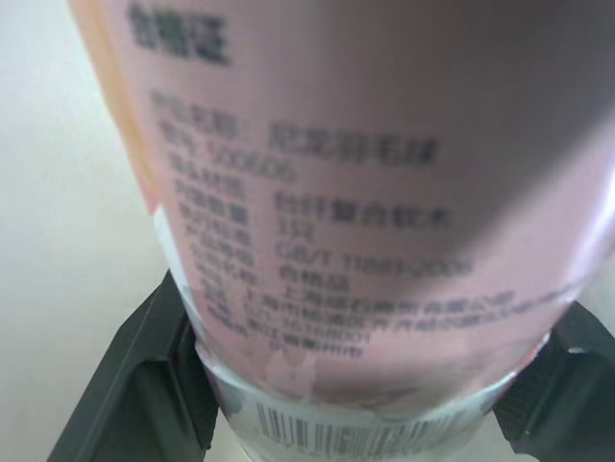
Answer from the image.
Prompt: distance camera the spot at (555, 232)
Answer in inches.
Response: Approx. 1.9 inches

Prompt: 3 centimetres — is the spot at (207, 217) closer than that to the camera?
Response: No

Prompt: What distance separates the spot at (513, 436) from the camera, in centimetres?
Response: Approx. 6.8 centimetres

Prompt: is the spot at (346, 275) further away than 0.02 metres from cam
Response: Yes

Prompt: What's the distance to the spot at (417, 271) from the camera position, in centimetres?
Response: Approx. 4.9 centimetres

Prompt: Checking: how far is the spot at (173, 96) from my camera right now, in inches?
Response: Approx. 1.7 inches

